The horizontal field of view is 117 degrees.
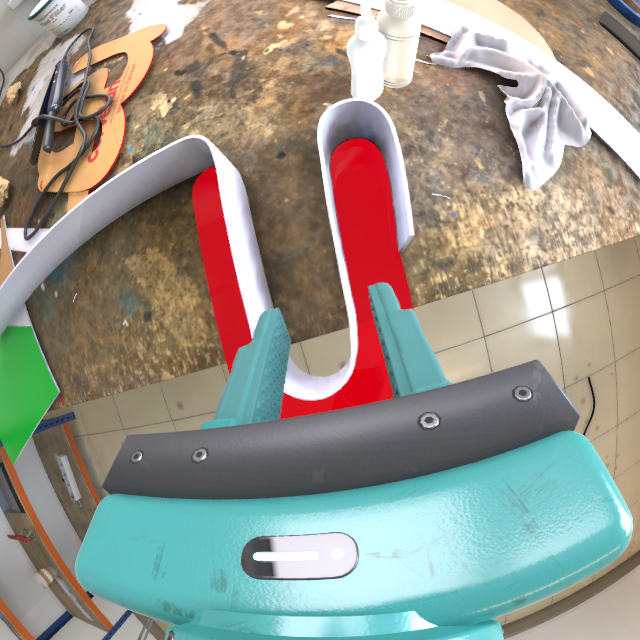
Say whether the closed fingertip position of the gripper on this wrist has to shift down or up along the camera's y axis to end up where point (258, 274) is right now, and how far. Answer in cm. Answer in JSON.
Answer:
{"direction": "up", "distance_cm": 3.4}

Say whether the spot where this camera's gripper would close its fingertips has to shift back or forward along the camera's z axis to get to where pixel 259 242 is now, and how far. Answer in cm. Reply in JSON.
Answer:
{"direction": "forward", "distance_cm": 11.3}

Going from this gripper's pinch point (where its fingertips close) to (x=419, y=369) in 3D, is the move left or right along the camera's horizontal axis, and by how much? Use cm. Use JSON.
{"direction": "right", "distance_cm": 2.5}

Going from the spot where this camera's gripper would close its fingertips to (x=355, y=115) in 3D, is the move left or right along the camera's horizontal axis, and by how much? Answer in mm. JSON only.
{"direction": "right", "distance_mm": 24}

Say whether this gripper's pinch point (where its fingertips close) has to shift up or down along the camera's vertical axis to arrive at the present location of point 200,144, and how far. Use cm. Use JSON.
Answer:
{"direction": "up", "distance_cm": 14.4}

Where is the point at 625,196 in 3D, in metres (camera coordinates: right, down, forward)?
(0.344, -0.139, 0.212)

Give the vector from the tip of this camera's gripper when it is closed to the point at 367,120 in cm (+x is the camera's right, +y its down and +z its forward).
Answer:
(3.5, -15.8, 6.4)

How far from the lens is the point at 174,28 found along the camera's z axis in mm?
274

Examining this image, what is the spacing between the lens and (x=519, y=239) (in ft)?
0.773

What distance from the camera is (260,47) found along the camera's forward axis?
10.22 inches

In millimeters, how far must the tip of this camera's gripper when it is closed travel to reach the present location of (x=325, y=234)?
126

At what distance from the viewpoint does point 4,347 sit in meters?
0.324

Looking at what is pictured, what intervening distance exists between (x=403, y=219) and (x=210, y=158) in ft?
0.600

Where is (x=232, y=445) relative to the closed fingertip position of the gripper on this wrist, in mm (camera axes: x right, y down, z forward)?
(-23, 31, -89)

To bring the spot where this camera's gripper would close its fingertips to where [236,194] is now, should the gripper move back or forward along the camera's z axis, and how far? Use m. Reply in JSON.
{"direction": "forward", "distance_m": 0.083}

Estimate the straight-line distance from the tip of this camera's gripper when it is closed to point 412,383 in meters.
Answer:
0.076

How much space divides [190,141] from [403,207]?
180 millimetres

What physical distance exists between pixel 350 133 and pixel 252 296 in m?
0.166

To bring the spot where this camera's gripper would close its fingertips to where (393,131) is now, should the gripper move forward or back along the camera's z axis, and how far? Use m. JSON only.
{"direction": "forward", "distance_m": 0.037}

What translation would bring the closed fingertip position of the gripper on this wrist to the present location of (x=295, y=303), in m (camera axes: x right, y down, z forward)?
(-0.025, -0.011, 0.111)
